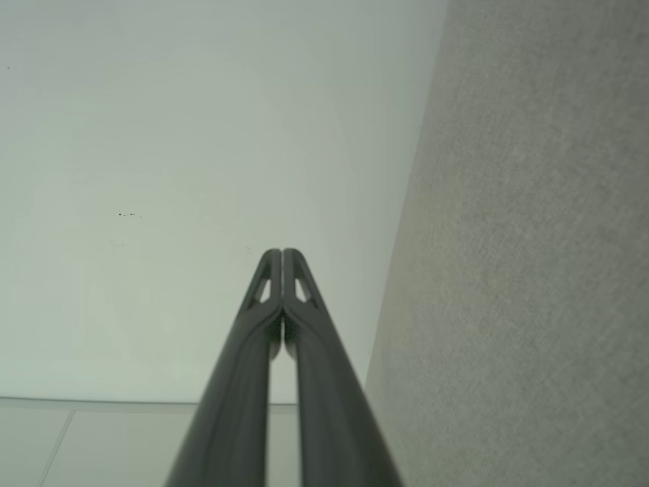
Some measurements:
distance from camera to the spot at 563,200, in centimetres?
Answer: It's roughly 17.2 cm from the lens.
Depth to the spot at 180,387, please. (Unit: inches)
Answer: Close to 36.9 in.
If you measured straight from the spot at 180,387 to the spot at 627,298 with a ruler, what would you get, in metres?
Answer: Roughly 1.042 m.
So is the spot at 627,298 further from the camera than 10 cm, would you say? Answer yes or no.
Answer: Yes.
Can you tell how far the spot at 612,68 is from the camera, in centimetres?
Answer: Maybe 14.5 cm.
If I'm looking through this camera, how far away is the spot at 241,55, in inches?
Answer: About 19.8 in.
